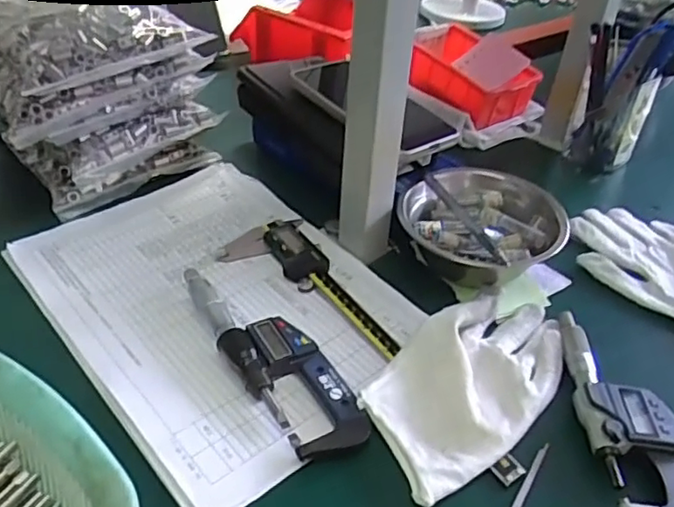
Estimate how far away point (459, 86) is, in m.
0.68
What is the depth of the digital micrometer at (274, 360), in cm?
43.0
